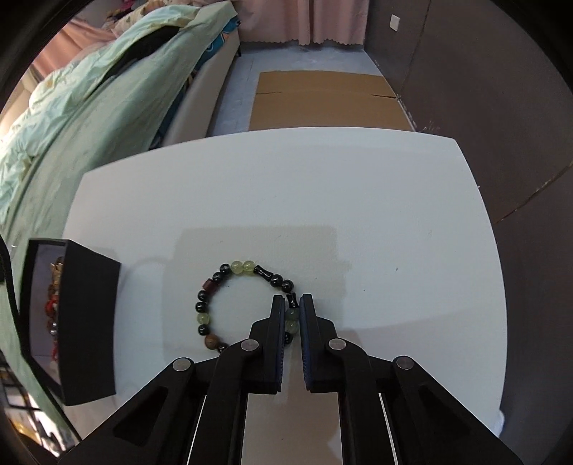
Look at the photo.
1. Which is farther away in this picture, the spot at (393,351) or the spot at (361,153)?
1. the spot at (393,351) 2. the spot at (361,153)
2.
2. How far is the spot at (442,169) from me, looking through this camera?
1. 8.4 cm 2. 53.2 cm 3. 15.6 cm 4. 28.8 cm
3.
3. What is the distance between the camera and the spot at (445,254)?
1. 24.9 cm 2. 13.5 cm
2.
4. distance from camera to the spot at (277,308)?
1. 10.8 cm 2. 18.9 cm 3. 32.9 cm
1.
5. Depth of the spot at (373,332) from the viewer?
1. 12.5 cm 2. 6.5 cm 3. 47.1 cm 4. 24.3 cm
1.
